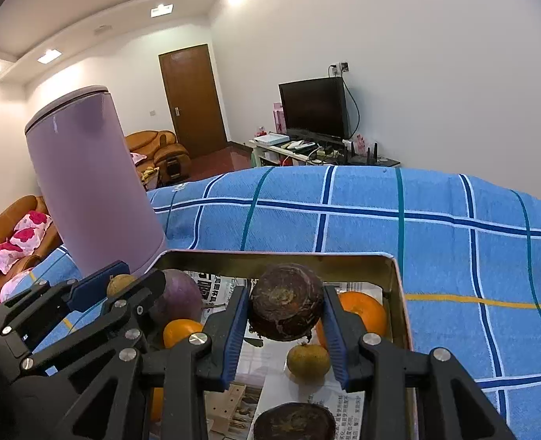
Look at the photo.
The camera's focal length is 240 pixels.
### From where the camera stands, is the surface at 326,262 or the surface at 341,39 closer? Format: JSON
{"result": "surface at 326,262"}

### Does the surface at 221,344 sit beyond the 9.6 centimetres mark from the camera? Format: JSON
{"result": false}

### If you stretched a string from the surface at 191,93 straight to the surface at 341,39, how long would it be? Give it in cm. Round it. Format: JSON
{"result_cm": 310}

